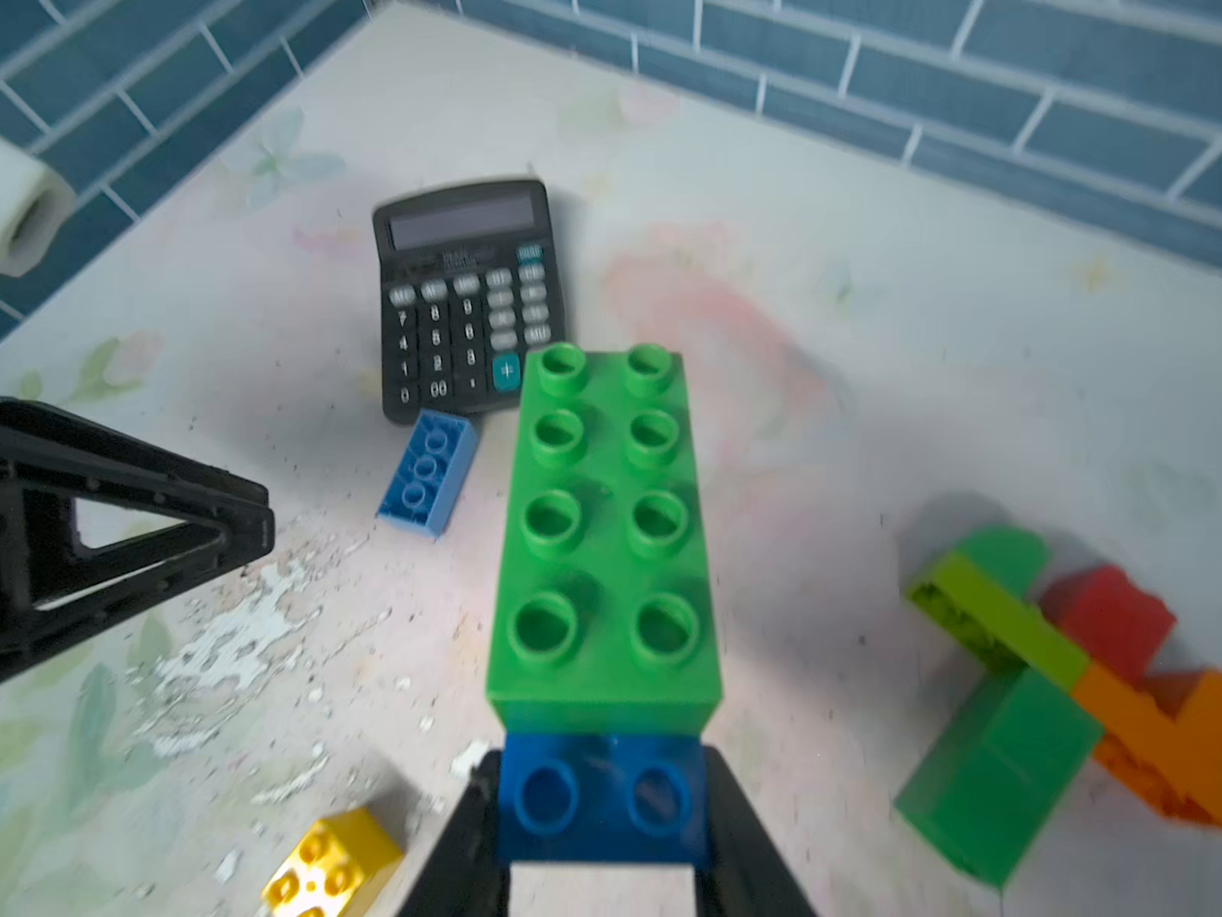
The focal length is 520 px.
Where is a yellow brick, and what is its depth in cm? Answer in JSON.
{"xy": [329, 880], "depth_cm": 21.7}
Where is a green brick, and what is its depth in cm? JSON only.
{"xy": [604, 647], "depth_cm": 7.3}
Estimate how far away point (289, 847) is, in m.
0.257
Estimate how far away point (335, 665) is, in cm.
28.8
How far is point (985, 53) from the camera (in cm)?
33.4
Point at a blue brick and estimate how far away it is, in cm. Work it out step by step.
Pixel: (599, 797)
Edge pixels: (498, 798), (705, 801)
Size in pixels = √((705 - 498)² + (801 - 798)²) = 207 px
Real size ≈ 3.1 cm
Depth = focal length · real size / size in pixels = 520 · 3.1 / 207 = 7.8 cm
